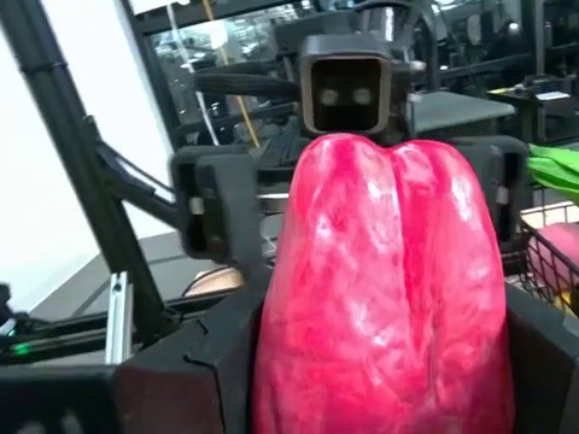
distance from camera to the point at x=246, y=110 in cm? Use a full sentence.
The distance from the camera to the point at x=246, y=110 is 339 centimeters.
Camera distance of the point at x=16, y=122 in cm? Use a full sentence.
Seen from the camera, the point at x=16, y=122 lies at a depth of 238 centimeters.
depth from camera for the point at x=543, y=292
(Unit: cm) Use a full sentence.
Seen from the camera, the point at x=543, y=292 lies at a depth of 38 centimeters.
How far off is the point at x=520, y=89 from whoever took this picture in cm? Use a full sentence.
Seen from the camera, the point at x=520, y=89 lies at a depth of 207 centimeters.
